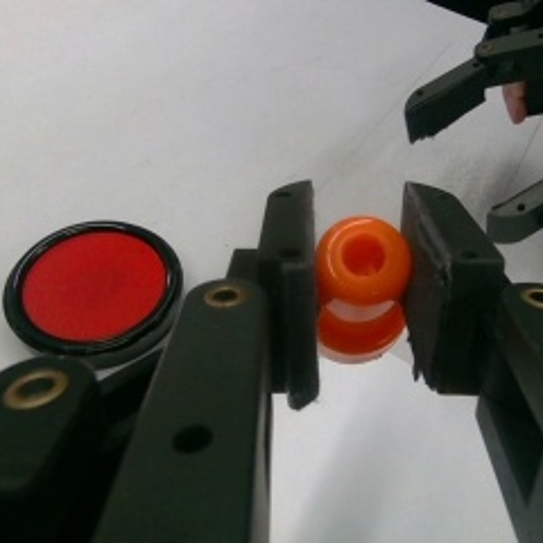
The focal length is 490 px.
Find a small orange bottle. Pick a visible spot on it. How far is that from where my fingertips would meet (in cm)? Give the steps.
Where the fingertips would meet: at (345, 250), depth ≈ 10.8 cm
Small orange bottle: at (360, 247), depth ≈ 10.4 cm
Ahead = object depth - fingertip depth = 10.4 - 10.8 = -0.4 cm
Right of the fingertips ≈ 0.3 cm
Down from the fingertips ≈ 0.0 cm
Distance = sqrt(ahead^2 + right^2 + down^2) = sqrt((-0.4)^2 + 0.3^2 + 0.0^2) = 0.5 cm
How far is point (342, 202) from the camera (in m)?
0.272
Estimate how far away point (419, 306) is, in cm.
9.7
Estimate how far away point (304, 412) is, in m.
0.194
